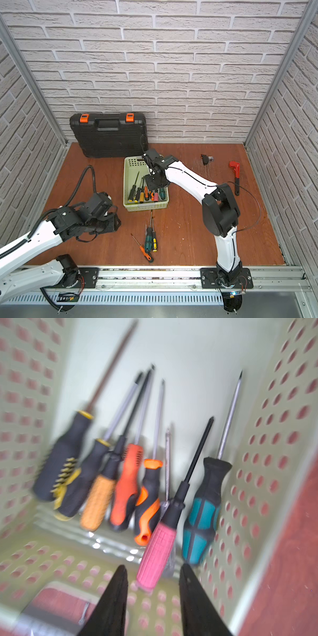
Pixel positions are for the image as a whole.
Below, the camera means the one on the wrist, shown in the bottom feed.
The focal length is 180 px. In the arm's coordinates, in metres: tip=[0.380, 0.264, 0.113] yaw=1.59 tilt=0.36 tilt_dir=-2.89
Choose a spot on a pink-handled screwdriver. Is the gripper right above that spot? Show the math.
Pink-handled screwdriver: pixel (157, 557)
Spot straight below the gripper: (159, 520)
Offset right in the picture ≈ -0.001 m
Offset up in the picture ≈ -0.028 m
Picture right, in the arm's axes = (cos(yaw), sin(yaw)) = (cos(1.59), sin(1.59)) = (-0.019, 1.000)
Picture up, in the arm's axes = (-sin(yaw), cos(yaw)) = (-1.000, -0.019)
Move = offset right × picture right + offset up × picture up = -0.001 × (-0.019, 1.000) + (-0.028) × (-1.000, -0.019) = (0.028, 0.000) m
New position = tip + move = (0.380, 0.264) + (0.028, 0.000) = (0.408, 0.264) m
Length of the move = √(0.028² + 0.000²) = 0.028 m
Lined up (within 0.02 m)? 0.028 ≥ 0.02, so no
